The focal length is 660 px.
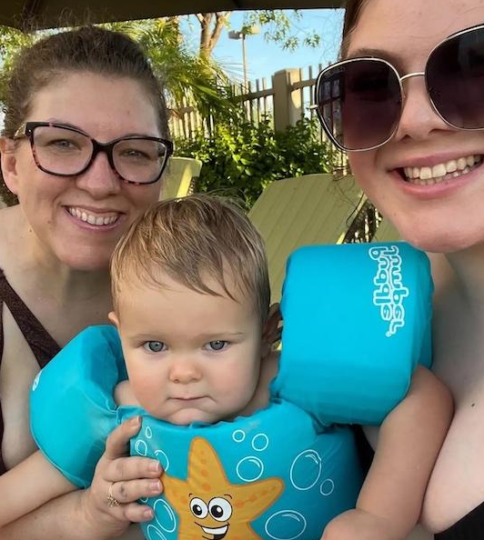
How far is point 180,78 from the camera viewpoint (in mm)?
9344

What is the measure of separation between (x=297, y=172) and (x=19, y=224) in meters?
6.95

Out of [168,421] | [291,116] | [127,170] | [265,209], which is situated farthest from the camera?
[291,116]

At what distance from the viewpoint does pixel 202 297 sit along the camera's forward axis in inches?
54.7

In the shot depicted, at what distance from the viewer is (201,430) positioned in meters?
1.38

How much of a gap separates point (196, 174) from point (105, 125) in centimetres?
461

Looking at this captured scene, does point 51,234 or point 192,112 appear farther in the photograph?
point 192,112

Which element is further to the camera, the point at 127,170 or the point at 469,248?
the point at 127,170

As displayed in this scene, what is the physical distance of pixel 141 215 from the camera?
158 cm

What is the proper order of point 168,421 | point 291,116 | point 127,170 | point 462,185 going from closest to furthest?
1. point 462,185
2. point 168,421
3. point 127,170
4. point 291,116

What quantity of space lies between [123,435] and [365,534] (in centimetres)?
57

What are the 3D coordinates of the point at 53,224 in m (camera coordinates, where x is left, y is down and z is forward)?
(0.53, -0.13, 1.84)

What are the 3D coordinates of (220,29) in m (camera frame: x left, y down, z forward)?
(0.48, -5.45, 14.92)

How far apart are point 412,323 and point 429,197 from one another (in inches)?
10.1

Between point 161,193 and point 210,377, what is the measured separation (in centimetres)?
89

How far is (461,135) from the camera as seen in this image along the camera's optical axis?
3.97 ft

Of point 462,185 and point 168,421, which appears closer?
point 462,185

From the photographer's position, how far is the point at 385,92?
1261 mm

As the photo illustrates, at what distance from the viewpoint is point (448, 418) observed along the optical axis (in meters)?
1.35

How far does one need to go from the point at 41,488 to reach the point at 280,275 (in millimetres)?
3111

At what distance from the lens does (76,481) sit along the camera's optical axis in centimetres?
163

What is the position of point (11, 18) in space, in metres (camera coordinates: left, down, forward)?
(1.38, -1.50, 3.93)

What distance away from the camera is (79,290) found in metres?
2.02
